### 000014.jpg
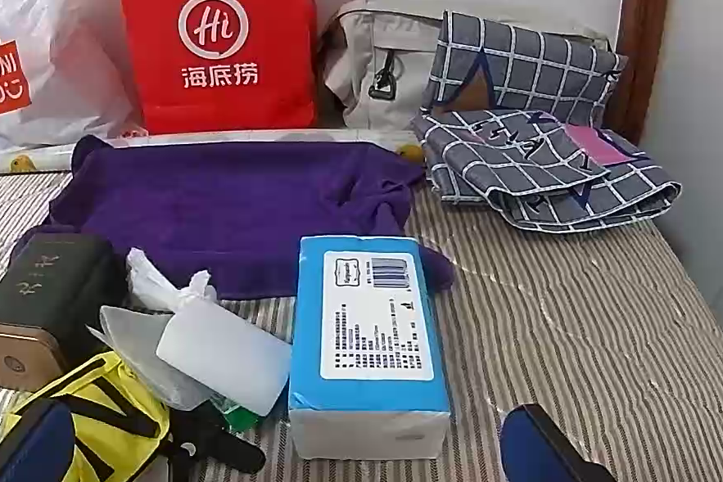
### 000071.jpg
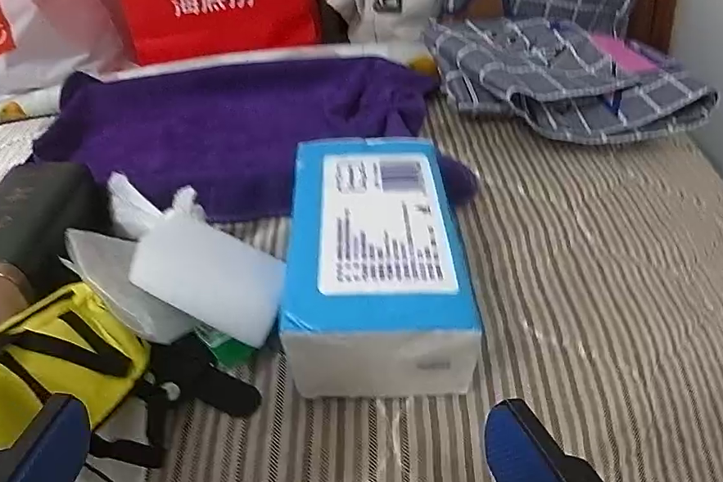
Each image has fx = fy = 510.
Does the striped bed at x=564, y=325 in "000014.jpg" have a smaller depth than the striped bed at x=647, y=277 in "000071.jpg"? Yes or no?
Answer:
No
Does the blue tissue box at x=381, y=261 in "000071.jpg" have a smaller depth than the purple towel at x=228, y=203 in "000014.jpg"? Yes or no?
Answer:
Yes
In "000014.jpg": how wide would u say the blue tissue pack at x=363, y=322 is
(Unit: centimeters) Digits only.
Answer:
8.9
